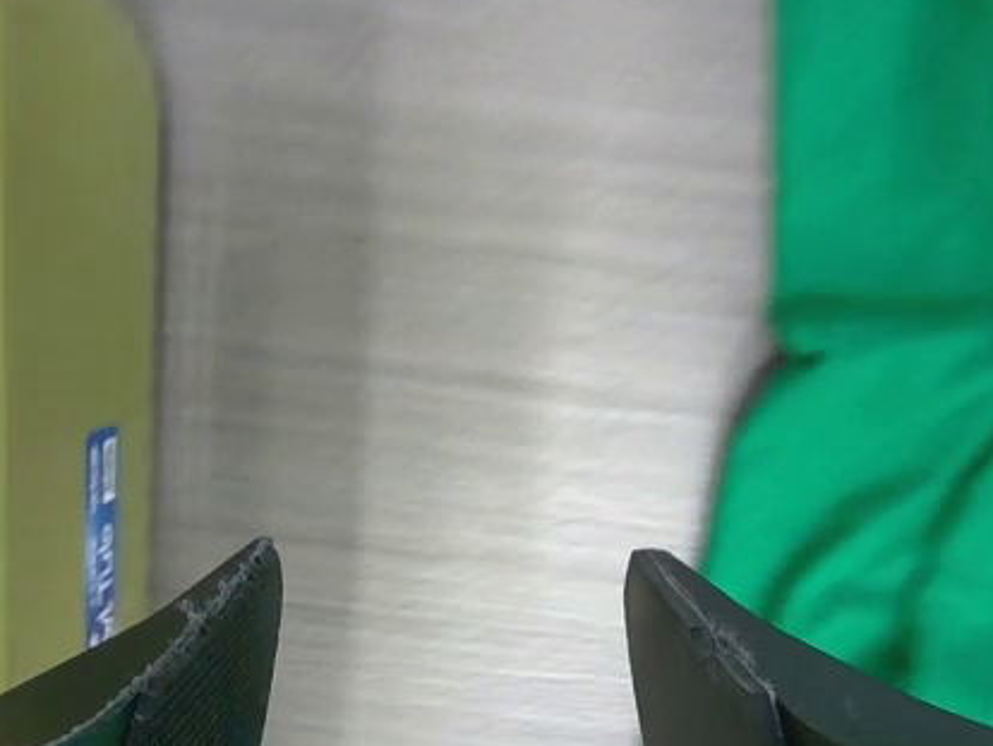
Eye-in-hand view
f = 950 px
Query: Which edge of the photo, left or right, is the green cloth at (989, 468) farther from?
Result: left
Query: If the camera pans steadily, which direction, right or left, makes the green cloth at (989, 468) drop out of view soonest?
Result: left
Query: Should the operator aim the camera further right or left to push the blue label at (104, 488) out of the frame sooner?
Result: right
